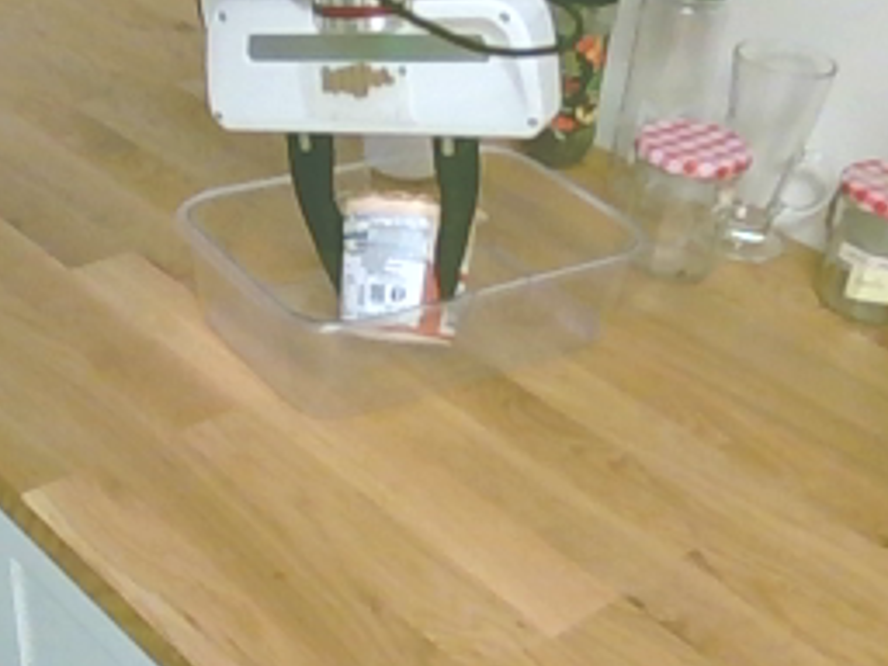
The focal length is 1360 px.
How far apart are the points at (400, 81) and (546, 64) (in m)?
0.079
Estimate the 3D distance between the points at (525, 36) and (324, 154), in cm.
14.3
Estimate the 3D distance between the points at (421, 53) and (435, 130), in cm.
4.3
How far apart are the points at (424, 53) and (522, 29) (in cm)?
5.8
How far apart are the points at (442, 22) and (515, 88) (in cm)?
5.0
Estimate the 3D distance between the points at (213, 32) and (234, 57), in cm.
1.7
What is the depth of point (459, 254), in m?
0.775
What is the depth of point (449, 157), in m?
0.739
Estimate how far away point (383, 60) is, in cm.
72.0
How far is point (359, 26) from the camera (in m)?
0.718
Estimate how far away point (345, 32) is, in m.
0.723
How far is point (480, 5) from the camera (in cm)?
67.7
